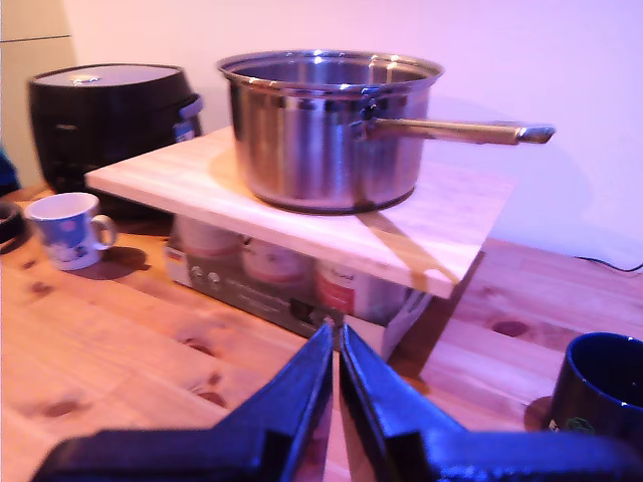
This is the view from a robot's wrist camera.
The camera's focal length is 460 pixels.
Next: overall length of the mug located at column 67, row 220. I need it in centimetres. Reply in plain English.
I'd put the mug located at column 67, row 220 at 10.5 cm.

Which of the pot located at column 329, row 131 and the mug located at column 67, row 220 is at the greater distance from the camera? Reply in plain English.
The mug is more distant.

